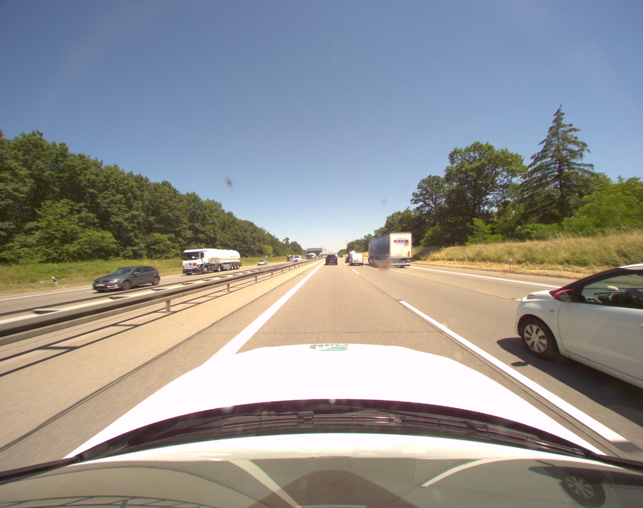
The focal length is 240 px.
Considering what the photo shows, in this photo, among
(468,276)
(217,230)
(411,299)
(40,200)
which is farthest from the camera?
(217,230)

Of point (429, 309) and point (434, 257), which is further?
point (434, 257)

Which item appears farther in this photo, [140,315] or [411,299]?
[411,299]

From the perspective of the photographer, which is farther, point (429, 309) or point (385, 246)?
point (385, 246)

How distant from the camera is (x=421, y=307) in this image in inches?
274

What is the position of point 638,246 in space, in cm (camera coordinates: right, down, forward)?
(1679, -32, 1292)

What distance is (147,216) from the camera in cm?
5087

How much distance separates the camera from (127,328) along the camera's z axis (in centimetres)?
538

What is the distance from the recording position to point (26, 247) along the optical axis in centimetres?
3037

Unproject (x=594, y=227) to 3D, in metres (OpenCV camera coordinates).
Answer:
(21.55, -1.99, 19.30)

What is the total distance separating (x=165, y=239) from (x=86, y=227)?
52.8ft

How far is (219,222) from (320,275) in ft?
226

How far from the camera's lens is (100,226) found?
38839mm

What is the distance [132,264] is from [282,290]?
1265 inches

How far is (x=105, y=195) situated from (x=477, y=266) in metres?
53.7

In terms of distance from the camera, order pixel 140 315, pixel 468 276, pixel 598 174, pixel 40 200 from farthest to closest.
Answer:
pixel 40 200
pixel 598 174
pixel 468 276
pixel 140 315

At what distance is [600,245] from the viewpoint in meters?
15.2

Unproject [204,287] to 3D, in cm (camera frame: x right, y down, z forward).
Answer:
(-409, 116, 810)

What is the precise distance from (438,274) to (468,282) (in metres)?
5.43

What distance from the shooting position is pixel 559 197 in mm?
25105

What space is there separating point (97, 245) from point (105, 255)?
3.87 meters

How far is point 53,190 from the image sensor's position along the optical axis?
107 feet

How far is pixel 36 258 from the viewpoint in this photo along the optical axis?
29.2 meters
